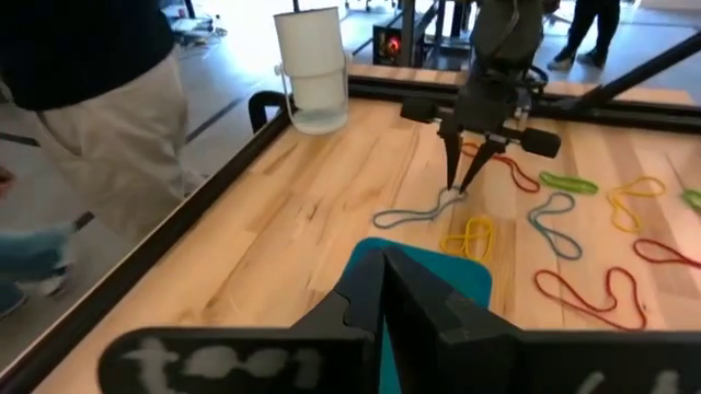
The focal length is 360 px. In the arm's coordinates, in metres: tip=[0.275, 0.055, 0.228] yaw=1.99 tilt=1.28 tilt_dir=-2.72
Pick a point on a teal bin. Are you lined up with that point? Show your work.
Teal bin: pixel (463, 273)
Where the gripper would land if lowered vertically: below the picture
Gap right in the picture ≈ 0.090 m
Gap up in the picture ≈ 0.149 m
Picture right, in the arm's axes = (cos(yaw), sin(yaw)) = (cos(1.99), sin(1.99)) = (-0.407, 0.913)
Picture up, in the arm's axes = (-sin(yaw), cos(yaw)) = (-0.913, -0.407)
Move = gap right × picture right + gap up × picture up = 0.090 × (-0.407, 0.913) + 0.149 × (-0.913, -0.407) = (-0.173, 0.022) m
Goal = tip + move = (0.275, 0.055) + (-0.173, 0.022) = (0.102, 0.077) m
Distance to move = √((-0.173)² + 0.022²) = 0.174 m
Lined up (within 0.02 m)? 0.174 ≥ 0.02, so no
